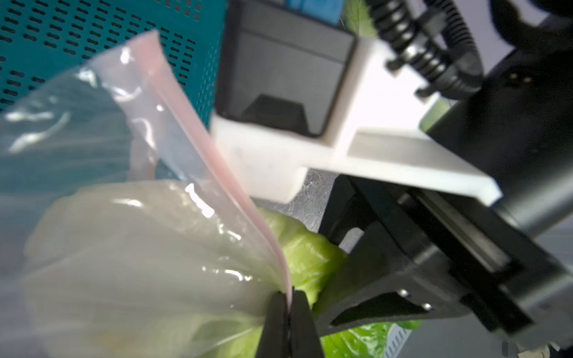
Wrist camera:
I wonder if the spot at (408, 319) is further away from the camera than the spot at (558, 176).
yep
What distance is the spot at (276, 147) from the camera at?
62 mm
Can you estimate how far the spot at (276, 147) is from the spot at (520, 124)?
75 mm
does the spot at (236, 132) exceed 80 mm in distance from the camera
nope
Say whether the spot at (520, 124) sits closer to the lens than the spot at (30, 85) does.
yep
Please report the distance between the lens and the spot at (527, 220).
69 mm
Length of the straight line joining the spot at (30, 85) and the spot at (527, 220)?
363 mm
